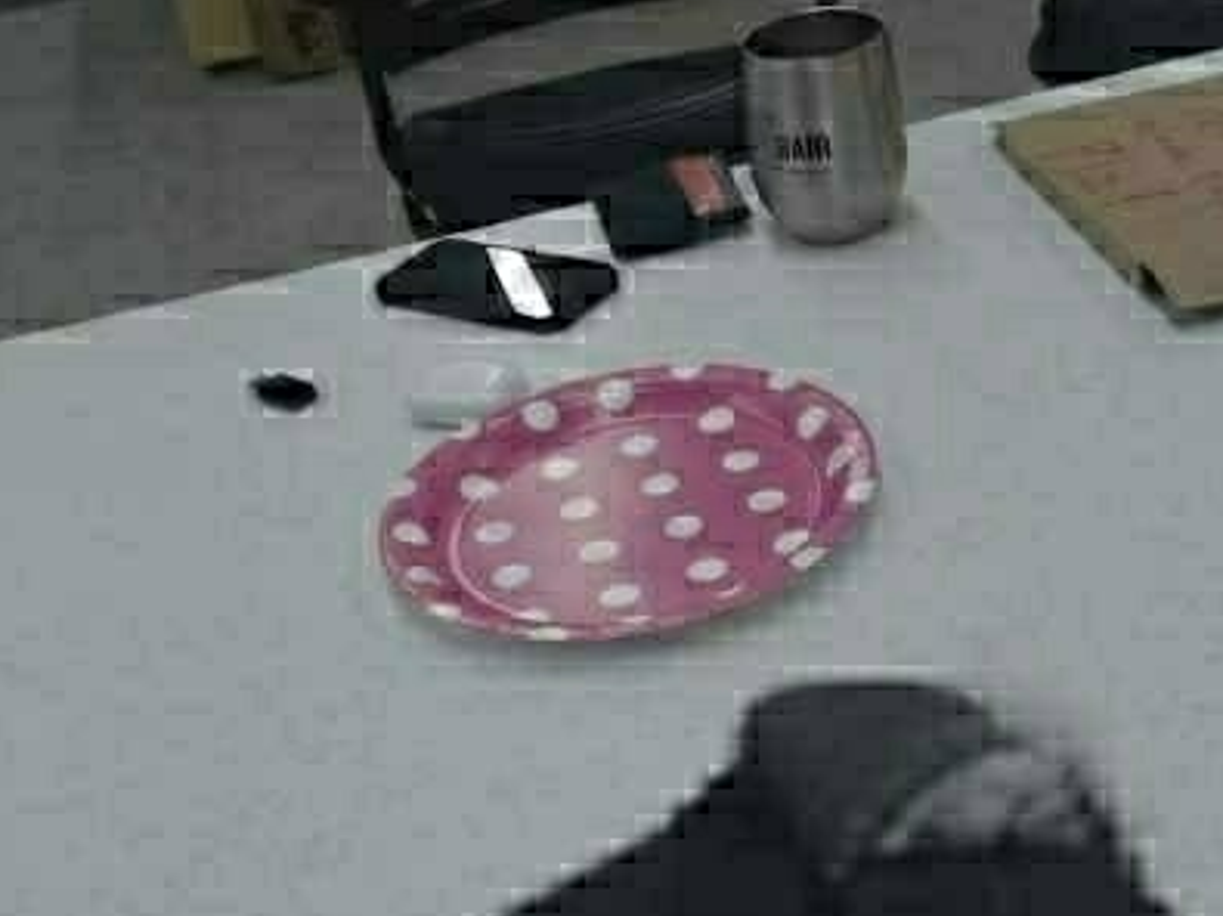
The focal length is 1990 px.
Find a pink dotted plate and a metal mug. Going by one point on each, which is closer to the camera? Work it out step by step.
Pink dotted plate: at (636, 502), depth: about 84.6 cm
Metal mug: at (822, 94), depth: about 95.7 cm
Comparison: 84.6 < 95.7
Closer to the camera: pink dotted plate
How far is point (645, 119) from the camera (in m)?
1.906
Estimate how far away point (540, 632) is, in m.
0.762
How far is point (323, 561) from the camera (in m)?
0.840
